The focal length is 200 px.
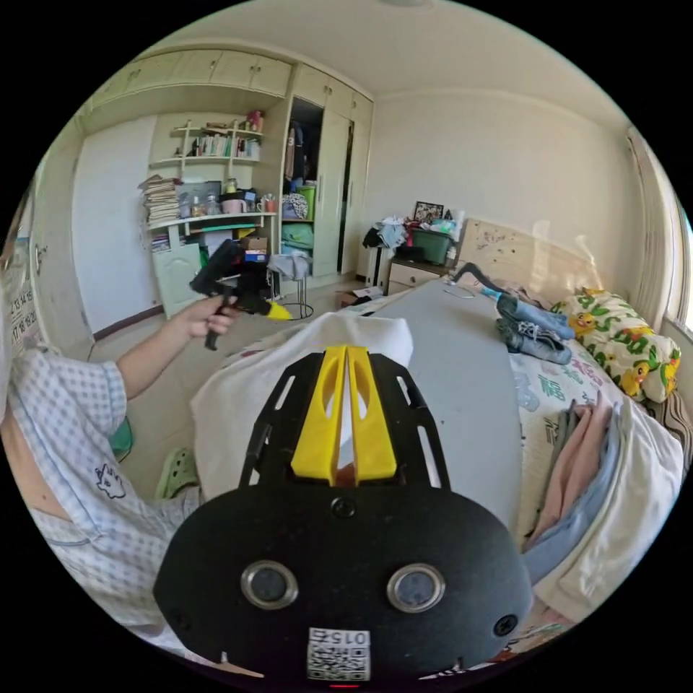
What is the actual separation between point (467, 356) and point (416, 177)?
2675mm

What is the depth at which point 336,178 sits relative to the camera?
196.8 cm

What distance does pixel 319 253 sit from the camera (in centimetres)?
239.5

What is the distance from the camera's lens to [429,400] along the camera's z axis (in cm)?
34.4

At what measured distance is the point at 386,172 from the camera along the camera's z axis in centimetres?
208.4

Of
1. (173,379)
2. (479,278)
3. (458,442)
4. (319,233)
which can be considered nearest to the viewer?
(458,442)

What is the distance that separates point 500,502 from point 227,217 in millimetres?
2366

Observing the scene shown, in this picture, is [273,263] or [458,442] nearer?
[458,442]

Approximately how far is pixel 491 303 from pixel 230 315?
140.2 cm

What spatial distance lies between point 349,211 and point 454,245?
141.1 cm

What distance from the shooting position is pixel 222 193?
154.7cm

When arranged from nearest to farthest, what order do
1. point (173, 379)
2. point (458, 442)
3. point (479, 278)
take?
point (458, 442)
point (173, 379)
point (479, 278)

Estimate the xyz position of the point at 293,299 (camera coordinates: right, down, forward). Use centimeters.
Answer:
(-59.2, -59.0, 220.7)

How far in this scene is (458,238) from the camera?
186.1 cm

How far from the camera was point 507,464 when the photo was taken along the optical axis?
23.1 cm

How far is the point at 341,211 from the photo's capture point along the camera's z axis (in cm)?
227.5

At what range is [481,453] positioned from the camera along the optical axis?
0.253 meters

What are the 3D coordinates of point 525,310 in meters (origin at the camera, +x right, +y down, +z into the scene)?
(0.605, -0.140, 0.521)

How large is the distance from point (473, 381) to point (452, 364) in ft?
0.220

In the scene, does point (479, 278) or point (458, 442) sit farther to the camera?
point (479, 278)

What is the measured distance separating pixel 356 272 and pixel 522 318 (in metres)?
2.719

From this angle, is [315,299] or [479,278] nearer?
[479,278]

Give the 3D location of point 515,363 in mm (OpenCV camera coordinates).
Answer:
(526, 37, 505)
